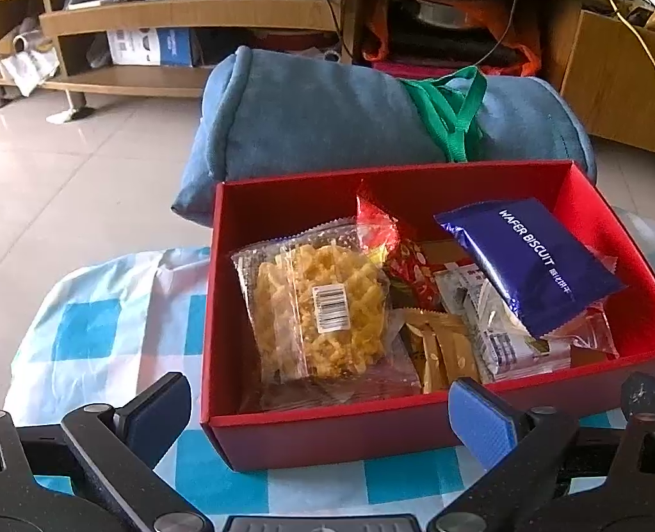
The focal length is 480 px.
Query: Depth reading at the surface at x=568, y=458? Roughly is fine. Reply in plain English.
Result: The distance from the camera to the surface at x=568, y=458 is 3 inches.
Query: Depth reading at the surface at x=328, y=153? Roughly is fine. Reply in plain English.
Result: The distance from the camera to the surface at x=328, y=153 is 13 inches.
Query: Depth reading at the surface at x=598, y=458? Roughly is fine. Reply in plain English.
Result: The distance from the camera to the surface at x=598, y=458 is 3 inches.
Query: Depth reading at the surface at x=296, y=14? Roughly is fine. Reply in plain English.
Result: The distance from the camera to the surface at x=296, y=14 is 29 inches.
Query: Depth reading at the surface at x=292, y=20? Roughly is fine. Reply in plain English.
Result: The distance from the camera to the surface at x=292, y=20 is 29 inches.
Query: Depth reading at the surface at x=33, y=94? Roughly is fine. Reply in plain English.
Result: The distance from the camera to the surface at x=33, y=94 is 46 inches.
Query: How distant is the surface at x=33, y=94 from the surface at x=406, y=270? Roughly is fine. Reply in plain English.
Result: A straight line from the surface at x=406, y=270 to the surface at x=33, y=94 would be 55 inches long.
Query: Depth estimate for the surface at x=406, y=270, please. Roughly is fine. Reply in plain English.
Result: In camera coordinates, the surface at x=406, y=270 has a depth of 11 inches.
